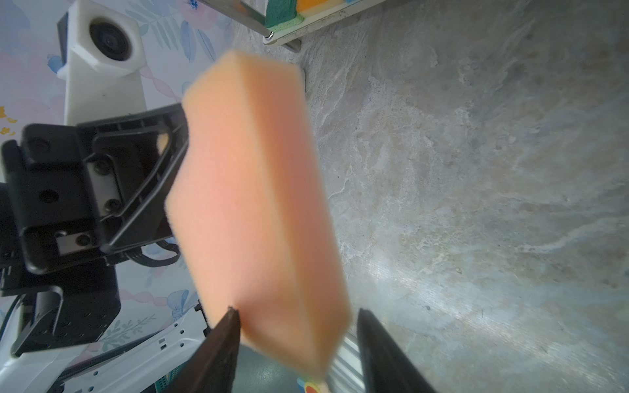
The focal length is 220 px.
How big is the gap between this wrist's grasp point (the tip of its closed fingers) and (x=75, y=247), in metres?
0.122

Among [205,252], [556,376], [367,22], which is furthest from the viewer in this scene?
[367,22]

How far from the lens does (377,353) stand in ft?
0.230

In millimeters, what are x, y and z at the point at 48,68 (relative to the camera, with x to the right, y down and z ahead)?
(-467, -228, 413)

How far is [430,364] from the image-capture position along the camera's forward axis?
0.276 m

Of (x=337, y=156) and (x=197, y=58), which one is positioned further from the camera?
(x=197, y=58)

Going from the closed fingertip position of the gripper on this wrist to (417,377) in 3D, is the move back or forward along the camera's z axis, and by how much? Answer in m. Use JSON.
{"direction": "back", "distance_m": 0.036}

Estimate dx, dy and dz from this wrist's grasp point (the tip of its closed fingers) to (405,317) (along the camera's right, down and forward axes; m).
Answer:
(0.146, 0.101, 0.200)

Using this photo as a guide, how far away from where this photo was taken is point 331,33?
0.366 metres

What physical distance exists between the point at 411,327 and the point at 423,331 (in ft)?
0.045

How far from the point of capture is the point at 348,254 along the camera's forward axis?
0.355 m

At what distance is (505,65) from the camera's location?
0.727ft

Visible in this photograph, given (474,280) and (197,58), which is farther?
(197,58)

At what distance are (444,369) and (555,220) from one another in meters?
0.194

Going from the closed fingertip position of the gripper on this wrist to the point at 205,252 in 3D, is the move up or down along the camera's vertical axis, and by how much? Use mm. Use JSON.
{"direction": "up", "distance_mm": 27}

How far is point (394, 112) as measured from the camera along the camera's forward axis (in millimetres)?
299

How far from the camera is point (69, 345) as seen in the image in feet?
0.688

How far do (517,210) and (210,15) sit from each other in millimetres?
758

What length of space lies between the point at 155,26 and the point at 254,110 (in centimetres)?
65.8

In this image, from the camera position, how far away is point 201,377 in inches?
2.41

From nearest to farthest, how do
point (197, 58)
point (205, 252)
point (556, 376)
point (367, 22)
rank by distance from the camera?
1. point (205, 252)
2. point (556, 376)
3. point (367, 22)
4. point (197, 58)

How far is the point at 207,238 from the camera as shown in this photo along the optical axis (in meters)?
0.094

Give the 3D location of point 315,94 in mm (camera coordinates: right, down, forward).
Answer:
(31, -172, 395)

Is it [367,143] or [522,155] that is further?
[367,143]

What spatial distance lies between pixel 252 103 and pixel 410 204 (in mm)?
276

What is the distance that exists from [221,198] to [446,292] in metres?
0.292

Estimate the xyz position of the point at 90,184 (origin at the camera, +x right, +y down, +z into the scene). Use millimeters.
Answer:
(-109, -6, 116)
